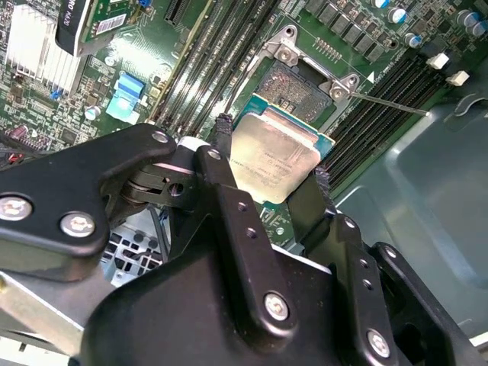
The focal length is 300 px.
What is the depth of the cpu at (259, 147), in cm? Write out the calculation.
Real size ≈ 4.3 cm
Edge pixels: (233, 130), (305, 177)
Size in pixels = √((305 - 233)² + (177 - 130)²) = 86 px
Depth = focal length × real size / size in pixels = 300 × 4.3 / 86 = 15.0 cm
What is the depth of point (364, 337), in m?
0.066
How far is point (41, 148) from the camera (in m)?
0.251
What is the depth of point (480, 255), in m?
0.148
